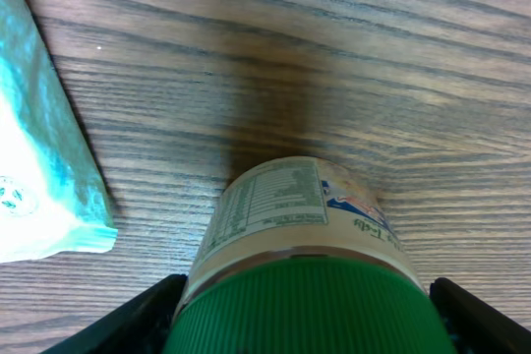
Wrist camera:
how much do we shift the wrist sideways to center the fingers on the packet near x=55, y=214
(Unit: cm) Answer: left 8.4
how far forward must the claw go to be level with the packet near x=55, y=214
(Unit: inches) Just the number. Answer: 0.6
